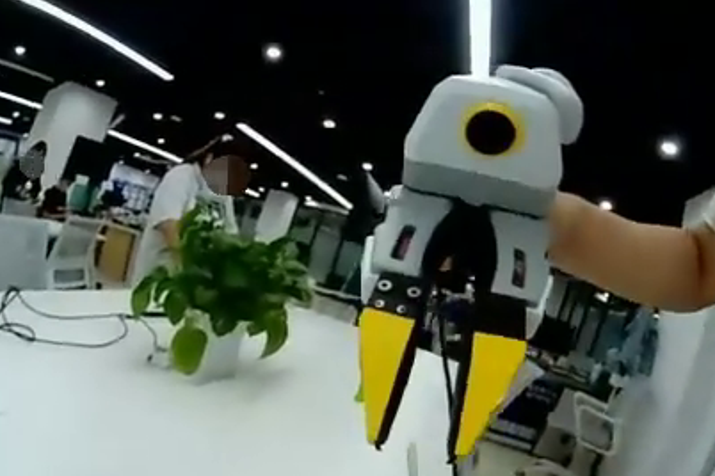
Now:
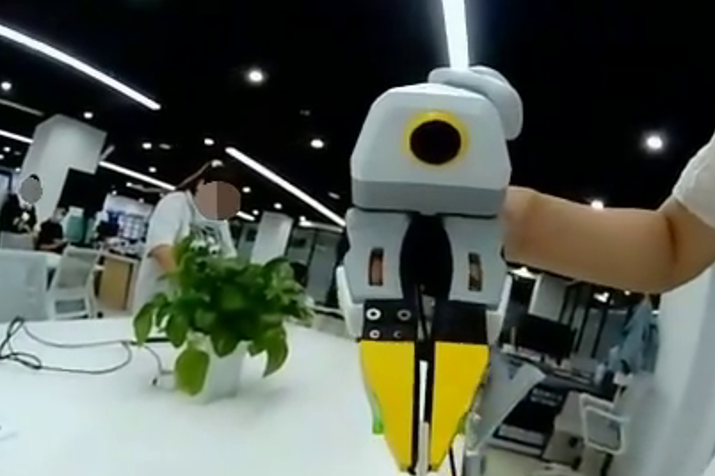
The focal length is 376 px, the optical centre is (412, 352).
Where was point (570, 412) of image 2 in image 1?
[563, 410]
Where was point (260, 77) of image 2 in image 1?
[278, 54]
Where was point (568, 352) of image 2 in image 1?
[566, 350]
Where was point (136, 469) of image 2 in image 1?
[126, 451]
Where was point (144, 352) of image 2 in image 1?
[141, 327]
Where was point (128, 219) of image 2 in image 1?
[133, 190]
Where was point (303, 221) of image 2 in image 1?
[308, 201]
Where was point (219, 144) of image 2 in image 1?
[230, 119]
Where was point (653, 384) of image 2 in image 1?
[650, 388]
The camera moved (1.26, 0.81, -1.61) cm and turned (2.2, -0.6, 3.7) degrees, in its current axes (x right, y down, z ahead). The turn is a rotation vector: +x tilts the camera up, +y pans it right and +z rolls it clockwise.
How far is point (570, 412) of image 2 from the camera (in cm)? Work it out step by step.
In image 1: (563, 410)
Lens distortion: too large to triangulate
Depth by eye ~ 262.4 cm
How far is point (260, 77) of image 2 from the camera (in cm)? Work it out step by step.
In image 1: (278, 54)
Lens distortion: too large to triangulate
Depth by eye ~ 281.2 cm
